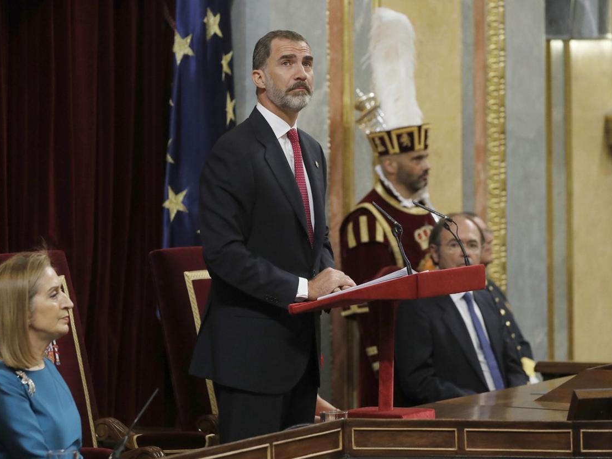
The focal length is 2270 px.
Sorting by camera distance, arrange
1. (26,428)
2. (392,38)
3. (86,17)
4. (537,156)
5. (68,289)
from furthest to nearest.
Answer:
(537,156) > (392,38) > (86,17) > (68,289) > (26,428)

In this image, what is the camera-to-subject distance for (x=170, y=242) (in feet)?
29.2

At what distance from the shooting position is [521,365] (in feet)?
30.1

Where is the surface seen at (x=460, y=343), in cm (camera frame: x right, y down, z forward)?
(59, 44, 871)

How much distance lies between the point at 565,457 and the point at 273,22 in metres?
5.09

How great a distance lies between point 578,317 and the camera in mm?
13728

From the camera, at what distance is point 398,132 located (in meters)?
10.2

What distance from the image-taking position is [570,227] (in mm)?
13603

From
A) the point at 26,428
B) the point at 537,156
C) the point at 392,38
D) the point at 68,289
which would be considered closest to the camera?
the point at 26,428

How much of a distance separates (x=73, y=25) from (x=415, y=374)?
1.81 meters

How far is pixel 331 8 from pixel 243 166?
470 centimetres

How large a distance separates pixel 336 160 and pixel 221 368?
4.79m

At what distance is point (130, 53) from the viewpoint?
8.84 m

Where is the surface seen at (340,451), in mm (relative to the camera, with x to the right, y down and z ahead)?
(75, 486, 4984)

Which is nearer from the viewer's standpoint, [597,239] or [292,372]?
[292,372]

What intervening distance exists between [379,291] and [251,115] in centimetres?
112

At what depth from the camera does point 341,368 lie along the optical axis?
1069cm

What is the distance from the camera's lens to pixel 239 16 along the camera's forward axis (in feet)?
32.0

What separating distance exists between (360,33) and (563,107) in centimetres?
340

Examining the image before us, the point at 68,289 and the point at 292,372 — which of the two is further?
the point at 68,289

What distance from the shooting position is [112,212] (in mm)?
8785

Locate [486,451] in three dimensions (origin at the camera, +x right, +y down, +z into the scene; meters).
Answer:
(0.40, 0.49, 5.07)

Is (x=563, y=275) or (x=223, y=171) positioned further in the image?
(x=563, y=275)
